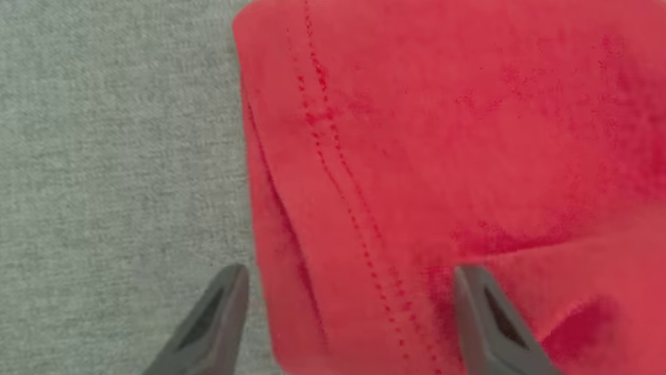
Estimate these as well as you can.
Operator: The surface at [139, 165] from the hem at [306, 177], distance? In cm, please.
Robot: 3.9 centimetres
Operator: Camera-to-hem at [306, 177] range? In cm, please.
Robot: 11.6 centimetres
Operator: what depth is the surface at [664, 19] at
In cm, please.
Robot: 12.1 centimetres
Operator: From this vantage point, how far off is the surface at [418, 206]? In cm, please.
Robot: 11.7 centimetres
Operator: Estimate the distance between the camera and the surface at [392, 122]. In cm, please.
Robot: 12.1 centimetres
